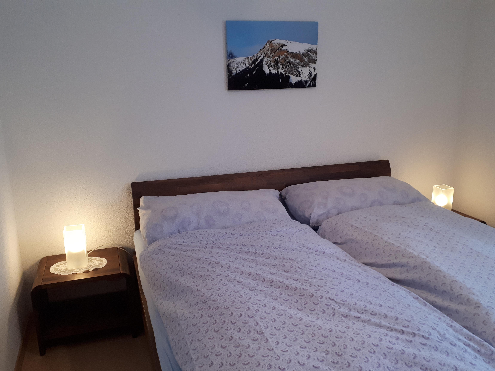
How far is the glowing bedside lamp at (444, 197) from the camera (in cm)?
290.3
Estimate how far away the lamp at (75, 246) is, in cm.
210.2
